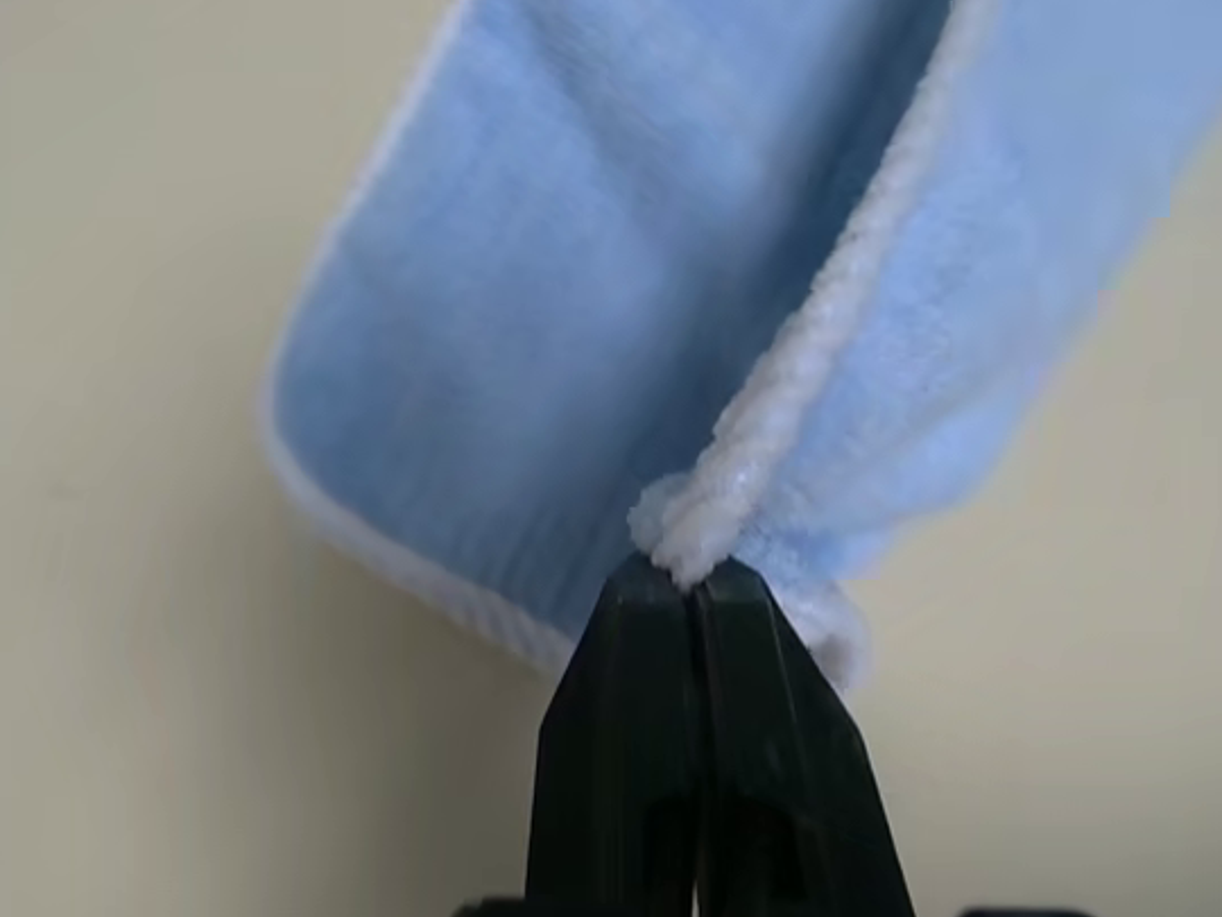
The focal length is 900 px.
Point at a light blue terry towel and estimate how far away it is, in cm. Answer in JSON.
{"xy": [729, 234], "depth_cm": 17.6}
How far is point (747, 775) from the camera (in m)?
0.07
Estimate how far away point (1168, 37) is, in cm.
17.2
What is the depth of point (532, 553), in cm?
17.4
